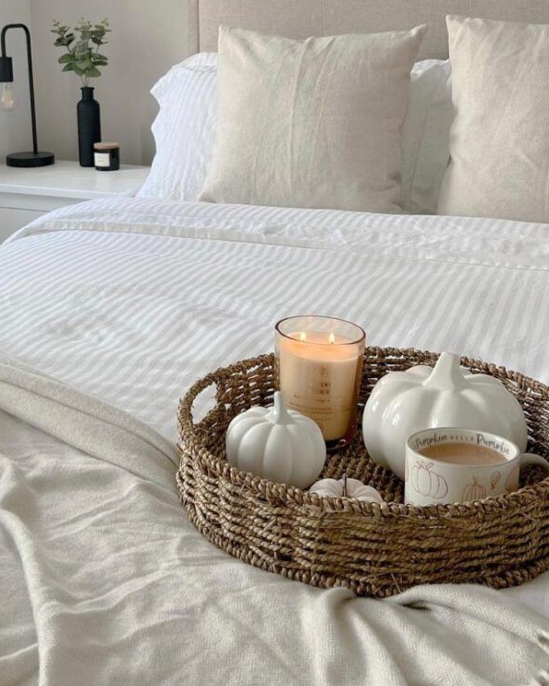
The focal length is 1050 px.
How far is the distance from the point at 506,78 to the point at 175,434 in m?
1.29

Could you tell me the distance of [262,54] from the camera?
2.36m

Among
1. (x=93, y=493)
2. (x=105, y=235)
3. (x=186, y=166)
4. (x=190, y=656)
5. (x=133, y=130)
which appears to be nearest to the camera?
(x=190, y=656)

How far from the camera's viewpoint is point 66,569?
924 mm

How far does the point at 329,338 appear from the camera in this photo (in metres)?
1.18

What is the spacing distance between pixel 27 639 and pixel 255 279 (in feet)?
3.37

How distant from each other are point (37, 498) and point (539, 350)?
2.45 feet

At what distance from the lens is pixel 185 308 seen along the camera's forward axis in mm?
1637

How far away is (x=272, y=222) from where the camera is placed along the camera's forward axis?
6.84 feet

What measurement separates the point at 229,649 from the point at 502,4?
2.15m

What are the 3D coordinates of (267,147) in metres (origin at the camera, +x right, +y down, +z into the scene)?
(-0.02, -0.43, 2.28)

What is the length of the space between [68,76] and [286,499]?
104 inches

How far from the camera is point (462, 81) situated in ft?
7.26

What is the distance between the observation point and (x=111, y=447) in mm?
1106

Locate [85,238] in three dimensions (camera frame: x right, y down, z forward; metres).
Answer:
(-0.38, -0.21, 2.10)

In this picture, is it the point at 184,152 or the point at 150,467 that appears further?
the point at 184,152

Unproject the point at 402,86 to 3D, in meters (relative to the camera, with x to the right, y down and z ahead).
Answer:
(0.29, -0.57, 2.30)

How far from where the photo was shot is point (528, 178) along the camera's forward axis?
2.09m

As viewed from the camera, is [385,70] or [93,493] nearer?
[93,493]

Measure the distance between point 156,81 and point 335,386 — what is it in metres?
2.20

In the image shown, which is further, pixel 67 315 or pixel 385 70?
pixel 385 70

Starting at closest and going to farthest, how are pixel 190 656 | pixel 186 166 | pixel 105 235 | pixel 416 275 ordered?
pixel 190 656 < pixel 416 275 < pixel 105 235 < pixel 186 166

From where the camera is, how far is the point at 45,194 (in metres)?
2.87
